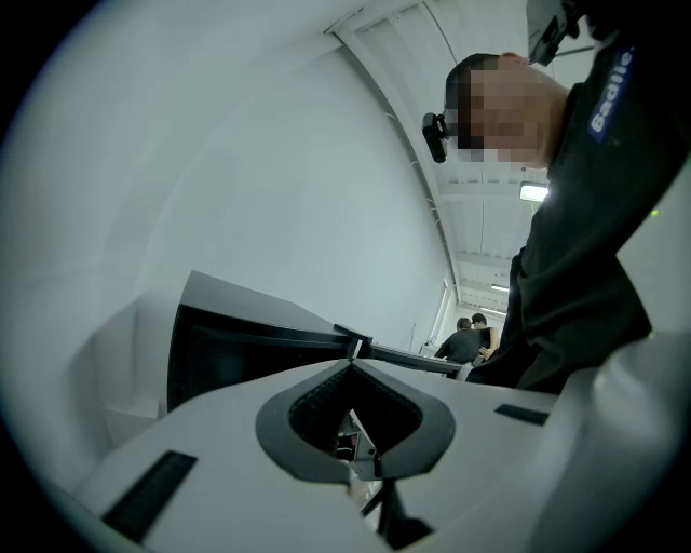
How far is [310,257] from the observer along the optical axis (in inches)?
33.25

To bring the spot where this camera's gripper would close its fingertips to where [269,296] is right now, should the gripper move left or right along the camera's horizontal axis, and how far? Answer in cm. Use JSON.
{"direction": "left", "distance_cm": 29.0}

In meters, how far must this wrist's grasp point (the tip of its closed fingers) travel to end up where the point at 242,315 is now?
0.200

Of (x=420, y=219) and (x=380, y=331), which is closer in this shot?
(x=380, y=331)

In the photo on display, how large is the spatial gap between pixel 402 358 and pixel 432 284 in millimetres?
2680

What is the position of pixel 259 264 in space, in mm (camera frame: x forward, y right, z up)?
(654, -380, 55)

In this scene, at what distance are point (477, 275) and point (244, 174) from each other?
16.459ft

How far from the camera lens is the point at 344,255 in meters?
1.031

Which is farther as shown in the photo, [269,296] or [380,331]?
[380,331]

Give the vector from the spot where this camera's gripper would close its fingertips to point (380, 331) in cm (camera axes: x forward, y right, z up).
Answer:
(143.7, 31.8, -48.4)

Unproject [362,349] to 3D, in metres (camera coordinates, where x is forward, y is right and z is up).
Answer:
(0.372, 0.035, -0.175)

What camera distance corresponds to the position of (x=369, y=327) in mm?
1392

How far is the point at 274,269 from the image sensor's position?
0.710 metres

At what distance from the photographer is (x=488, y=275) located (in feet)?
11.170

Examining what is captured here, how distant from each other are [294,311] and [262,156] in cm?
66.6

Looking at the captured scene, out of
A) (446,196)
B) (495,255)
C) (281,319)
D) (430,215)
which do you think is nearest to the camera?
(281,319)

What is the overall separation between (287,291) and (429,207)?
223.2 centimetres

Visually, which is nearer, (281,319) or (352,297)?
(281,319)

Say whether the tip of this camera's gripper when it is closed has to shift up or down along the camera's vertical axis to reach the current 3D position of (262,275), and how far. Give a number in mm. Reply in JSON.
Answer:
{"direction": "up", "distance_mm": 57}

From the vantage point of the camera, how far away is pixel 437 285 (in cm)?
301.3

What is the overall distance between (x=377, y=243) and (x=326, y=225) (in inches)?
20.65

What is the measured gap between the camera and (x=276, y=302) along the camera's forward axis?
1.570ft

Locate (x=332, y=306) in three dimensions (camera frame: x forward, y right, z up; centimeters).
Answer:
(101.7, -9.8, -18.7)

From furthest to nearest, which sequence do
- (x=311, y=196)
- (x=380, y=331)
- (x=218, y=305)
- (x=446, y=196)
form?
1. (x=446, y=196)
2. (x=380, y=331)
3. (x=311, y=196)
4. (x=218, y=305)

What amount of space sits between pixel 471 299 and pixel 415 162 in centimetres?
475.1

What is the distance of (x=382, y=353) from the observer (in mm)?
372

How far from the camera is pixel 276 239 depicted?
694mm
